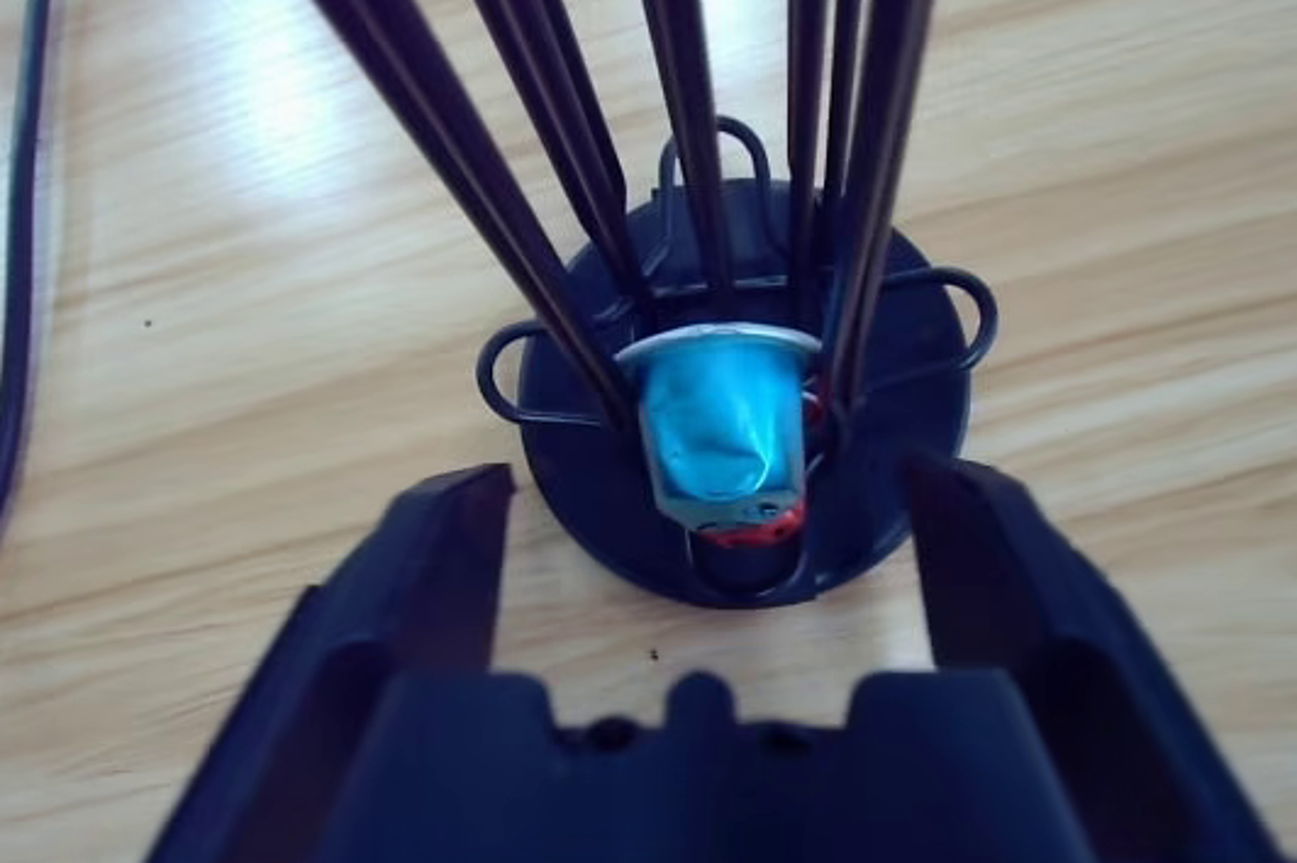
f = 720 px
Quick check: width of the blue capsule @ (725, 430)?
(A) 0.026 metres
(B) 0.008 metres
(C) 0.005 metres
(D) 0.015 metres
(A)
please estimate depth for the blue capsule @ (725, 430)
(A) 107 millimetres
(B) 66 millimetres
(A)
